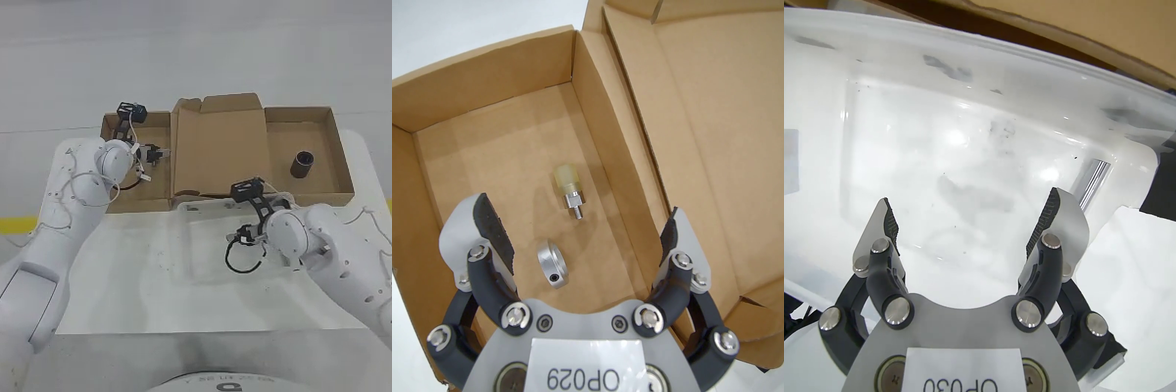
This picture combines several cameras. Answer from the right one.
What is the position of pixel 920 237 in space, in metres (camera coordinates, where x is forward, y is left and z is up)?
(0.216, 0.076, -0.052)

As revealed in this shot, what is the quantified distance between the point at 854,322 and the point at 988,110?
0.550ft

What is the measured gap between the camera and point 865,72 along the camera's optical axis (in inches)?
6.34

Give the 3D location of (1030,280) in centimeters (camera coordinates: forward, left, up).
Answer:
(7.5, -2.0, -3.5)

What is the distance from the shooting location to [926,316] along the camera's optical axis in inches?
2.30

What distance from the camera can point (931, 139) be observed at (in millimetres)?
176

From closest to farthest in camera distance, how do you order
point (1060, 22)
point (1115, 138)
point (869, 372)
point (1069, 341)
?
point (869, 372) → point (1069, 341) → point (1060, 22) → point (1115, 138)

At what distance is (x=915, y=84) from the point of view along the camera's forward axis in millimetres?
158

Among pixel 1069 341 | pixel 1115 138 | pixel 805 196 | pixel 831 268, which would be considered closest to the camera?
pixel 1069 341

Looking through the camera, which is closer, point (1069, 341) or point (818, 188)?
point (1069, 341)

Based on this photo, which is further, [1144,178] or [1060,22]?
[1144,178]

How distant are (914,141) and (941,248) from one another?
127 millimetres

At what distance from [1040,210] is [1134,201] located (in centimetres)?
8.8

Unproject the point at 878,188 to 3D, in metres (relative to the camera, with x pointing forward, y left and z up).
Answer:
(0.202, 0.120, 0.007)

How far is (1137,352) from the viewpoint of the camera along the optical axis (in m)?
0.236

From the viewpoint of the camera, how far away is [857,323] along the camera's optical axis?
0.071m

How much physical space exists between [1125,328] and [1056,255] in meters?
0.254

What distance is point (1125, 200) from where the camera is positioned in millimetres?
171

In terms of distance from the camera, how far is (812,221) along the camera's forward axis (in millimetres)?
230

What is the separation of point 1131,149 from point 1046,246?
0.141m

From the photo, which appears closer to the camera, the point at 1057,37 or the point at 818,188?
the point at 1057,37

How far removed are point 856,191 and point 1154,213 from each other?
0.280 m

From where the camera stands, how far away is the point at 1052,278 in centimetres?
7.2
